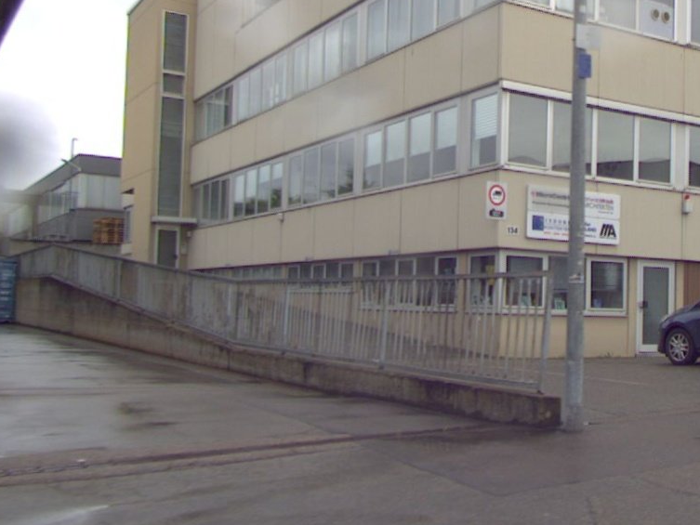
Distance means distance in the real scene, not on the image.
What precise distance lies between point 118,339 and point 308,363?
11.5 meters

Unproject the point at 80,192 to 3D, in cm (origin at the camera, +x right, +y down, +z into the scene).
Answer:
(-1493, -375, 5380)

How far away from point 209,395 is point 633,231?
38.1 feet

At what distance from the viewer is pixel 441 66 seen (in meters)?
20.1

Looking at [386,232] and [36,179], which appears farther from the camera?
[36,179]

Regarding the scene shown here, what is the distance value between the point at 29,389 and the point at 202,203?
87.3 ft

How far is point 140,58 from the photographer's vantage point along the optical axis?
38748 mm

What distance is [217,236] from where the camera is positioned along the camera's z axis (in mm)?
33814

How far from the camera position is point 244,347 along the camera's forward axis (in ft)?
49.4

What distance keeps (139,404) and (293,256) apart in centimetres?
1740

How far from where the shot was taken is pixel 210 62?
116ft

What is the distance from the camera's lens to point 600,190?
18968mm

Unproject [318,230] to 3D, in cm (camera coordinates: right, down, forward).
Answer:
(-82, -85, 2576)

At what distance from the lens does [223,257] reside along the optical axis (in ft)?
109

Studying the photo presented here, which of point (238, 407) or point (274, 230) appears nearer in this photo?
point (238, 407)

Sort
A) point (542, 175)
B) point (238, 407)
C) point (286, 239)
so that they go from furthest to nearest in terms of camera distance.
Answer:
point (286, 239)
point (542, 175)
point (238, 407)

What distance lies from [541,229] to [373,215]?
555 cm

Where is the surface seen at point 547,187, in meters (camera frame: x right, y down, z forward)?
(4.01, -1.47, 18.36)

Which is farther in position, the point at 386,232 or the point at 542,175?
the point at 386,232

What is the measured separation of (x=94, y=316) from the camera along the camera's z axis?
25820 millimetres

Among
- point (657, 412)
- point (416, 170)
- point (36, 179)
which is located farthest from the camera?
point (36, 179)

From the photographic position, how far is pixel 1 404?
9.70 meters

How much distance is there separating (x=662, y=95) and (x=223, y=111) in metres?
18.4
